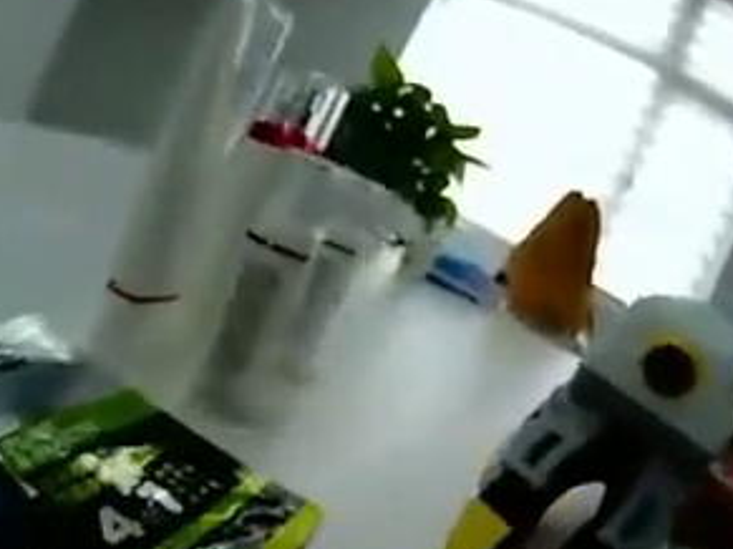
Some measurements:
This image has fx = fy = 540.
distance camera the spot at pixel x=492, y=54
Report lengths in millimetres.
2373 millimetres from the camera.
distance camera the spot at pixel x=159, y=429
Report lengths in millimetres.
221 millimetres from the camera.
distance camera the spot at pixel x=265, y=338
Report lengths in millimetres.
249 millimetres from the camera.
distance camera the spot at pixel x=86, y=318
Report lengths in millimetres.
300 millimetres from the camera.
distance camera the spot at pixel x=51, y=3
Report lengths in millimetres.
2103 millimetres from the camera.
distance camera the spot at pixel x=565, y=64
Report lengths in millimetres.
2267 millimetres from the camera.
